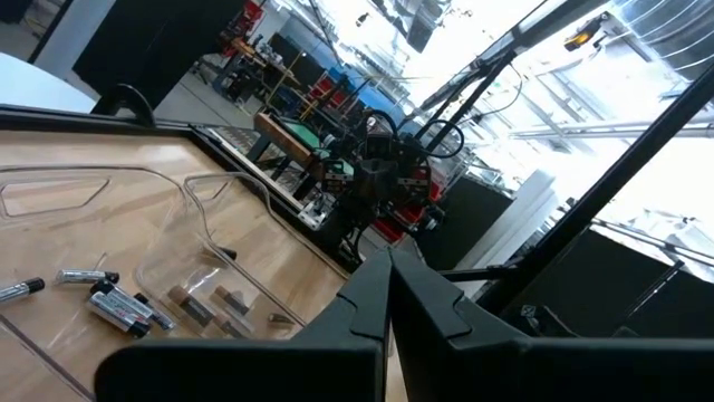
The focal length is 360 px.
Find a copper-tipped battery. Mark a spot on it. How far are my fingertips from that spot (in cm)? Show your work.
Where the fingertips would meet: pixel (393, 267), depth: about 11.0 cm
Copper-tipped battery: pixel (180, 296), depth: about 36.3 cm
Forward = object depth - fingertip depth = 36.3 - 11.0 = 25.3 cm
Right of the fingertips: about -19.1 cm
Down from the fingertips: about 7.4 cm
Straight-line distance = sqrt(forward^2 + right^2 + down^2) = sqrt(25.3^2 + (-19.1)^2 + 7.4^2) = 32.6 cm
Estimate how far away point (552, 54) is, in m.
3.127
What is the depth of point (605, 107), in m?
3.353
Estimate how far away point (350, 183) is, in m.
0.612
